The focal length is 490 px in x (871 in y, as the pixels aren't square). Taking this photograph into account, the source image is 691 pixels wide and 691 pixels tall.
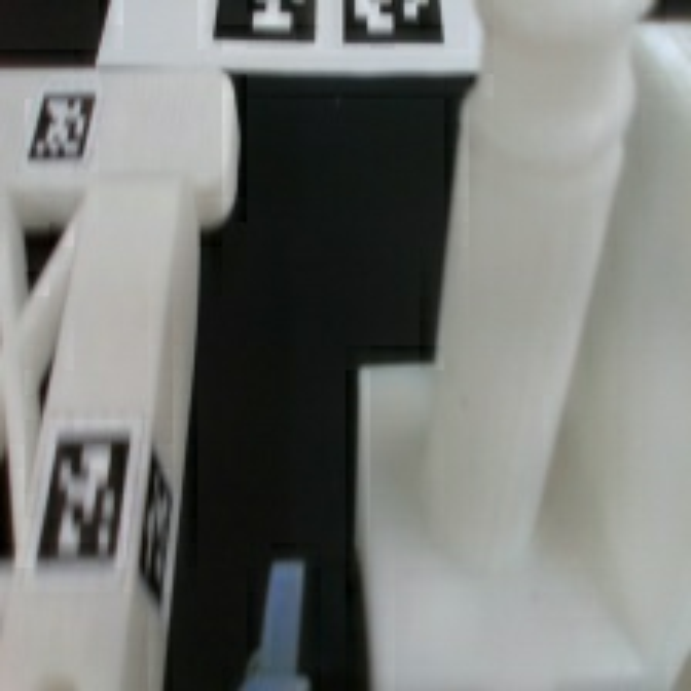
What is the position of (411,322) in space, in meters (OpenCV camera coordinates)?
(0.023, -0.004, 0.179)

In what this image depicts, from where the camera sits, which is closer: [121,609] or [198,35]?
[121,609]

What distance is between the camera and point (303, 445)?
0.535 feet

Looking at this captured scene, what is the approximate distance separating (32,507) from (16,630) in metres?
0.018

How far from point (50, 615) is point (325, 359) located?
91 millimetres

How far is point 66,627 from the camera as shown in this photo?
11.5cm

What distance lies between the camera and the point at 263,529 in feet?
0.504

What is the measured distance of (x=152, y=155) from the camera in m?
0.176

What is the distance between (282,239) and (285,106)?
43 mm

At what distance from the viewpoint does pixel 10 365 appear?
0.147 metres

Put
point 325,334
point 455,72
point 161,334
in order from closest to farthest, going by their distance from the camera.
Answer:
1. point 161,334
2. point 325,334
3. point 455,72

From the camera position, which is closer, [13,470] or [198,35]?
[13,470]

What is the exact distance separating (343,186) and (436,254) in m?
0.041

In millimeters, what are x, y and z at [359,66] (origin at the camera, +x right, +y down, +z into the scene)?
(4, -71, 224)

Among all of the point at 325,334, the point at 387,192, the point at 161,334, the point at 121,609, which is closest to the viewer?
the point at 121,609

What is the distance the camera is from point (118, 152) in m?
0.176

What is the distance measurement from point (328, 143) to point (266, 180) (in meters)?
0.028

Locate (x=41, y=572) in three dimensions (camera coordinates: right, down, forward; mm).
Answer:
(-75, 32, 118)

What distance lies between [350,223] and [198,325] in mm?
62

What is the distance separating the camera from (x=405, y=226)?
7.64 inches

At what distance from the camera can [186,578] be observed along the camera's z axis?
14.8cm

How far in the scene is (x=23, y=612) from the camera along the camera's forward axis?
0.115 m
